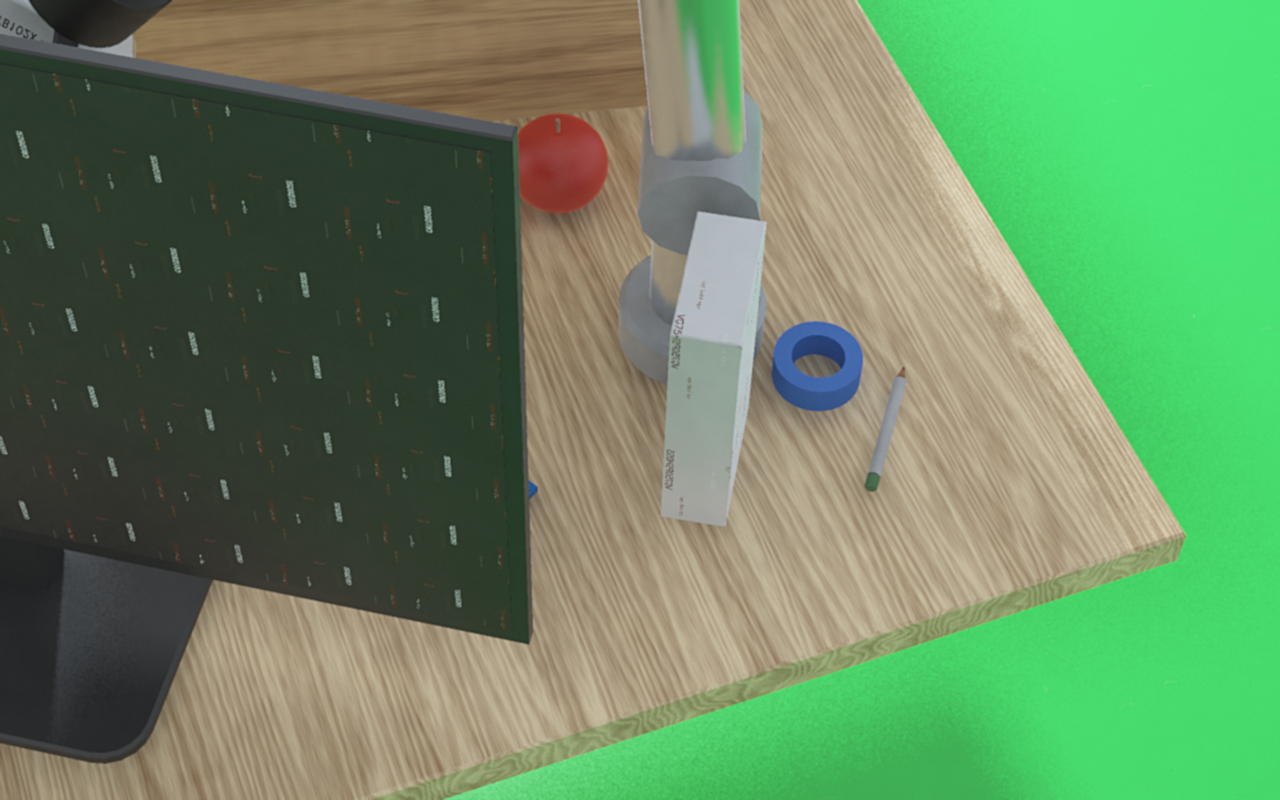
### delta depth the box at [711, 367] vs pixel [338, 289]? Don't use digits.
Twenty-two centimetres

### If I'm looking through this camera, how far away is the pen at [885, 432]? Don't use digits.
One hundred thirty-five centimetres

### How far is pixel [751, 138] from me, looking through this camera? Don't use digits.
One hundred twenty-seven centimetres

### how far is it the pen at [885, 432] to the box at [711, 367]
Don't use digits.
Nineteen centimetres

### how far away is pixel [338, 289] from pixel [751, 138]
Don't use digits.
Thirty-six centimetres

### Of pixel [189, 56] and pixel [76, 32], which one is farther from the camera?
Pixel [189, 56]

